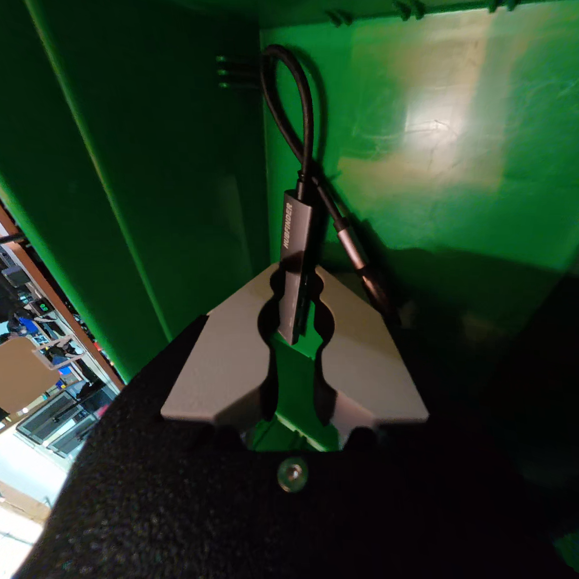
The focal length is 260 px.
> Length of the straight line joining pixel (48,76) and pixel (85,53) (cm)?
1.2 centimetres
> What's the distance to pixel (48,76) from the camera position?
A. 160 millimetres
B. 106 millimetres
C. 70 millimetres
C
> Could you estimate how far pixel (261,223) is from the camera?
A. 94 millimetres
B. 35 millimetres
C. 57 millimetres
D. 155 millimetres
D
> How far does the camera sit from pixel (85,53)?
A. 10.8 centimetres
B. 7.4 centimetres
B
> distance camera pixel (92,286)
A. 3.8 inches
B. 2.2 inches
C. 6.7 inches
A
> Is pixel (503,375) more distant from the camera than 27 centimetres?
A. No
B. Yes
A
